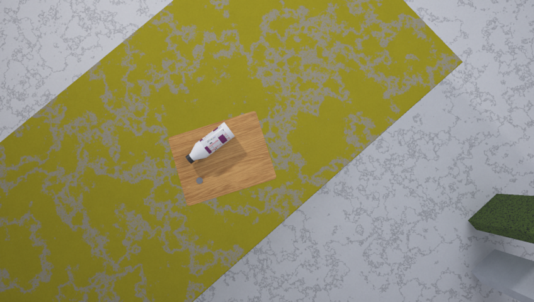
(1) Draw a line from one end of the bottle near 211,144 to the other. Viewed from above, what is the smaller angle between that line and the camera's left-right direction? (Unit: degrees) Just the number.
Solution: 37
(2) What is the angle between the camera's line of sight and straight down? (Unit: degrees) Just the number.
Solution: 5
